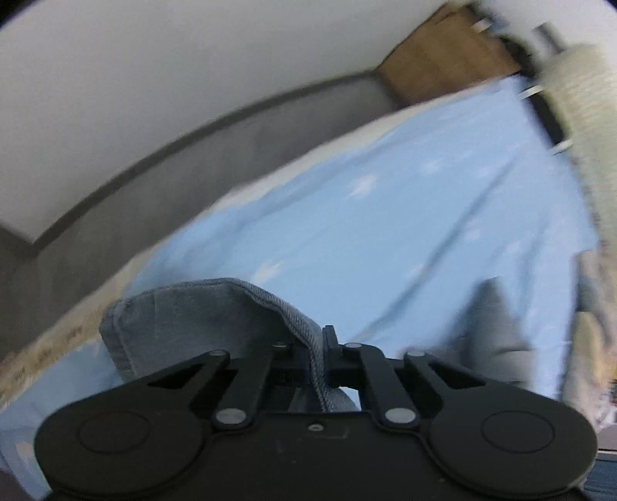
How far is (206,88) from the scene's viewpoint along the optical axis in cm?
64.3

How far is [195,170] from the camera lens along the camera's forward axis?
82.3 cm

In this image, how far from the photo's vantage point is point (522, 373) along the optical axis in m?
0.265

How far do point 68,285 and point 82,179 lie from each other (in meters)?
0.326

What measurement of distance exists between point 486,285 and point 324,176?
314 mm

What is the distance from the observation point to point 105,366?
0.687 feet

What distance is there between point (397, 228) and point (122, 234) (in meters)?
0.768

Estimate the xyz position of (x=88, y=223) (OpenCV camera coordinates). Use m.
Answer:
(-0.694, -0.116, 0.674)

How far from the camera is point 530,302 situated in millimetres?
496

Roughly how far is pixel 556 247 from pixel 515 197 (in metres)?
0.278

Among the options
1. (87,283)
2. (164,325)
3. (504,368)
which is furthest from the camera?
(87,283)

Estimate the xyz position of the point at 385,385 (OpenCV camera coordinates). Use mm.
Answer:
(19, 34, 71)

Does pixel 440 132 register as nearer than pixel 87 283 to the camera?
Yes

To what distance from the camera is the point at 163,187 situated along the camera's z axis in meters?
0.779

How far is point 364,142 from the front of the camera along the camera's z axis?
0.393m

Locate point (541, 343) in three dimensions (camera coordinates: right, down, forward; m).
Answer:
(0.546, 0.197, 0.507)

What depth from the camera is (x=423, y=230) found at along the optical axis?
388mm

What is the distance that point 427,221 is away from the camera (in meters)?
0.394

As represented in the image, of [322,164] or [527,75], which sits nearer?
[322,164]

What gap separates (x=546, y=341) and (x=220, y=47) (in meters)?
1.067

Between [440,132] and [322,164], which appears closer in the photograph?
[322,164]

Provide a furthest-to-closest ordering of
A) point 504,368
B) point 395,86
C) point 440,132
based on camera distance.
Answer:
point 395,86 > point 440,132 > point 504,368

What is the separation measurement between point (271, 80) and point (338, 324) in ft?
2.781
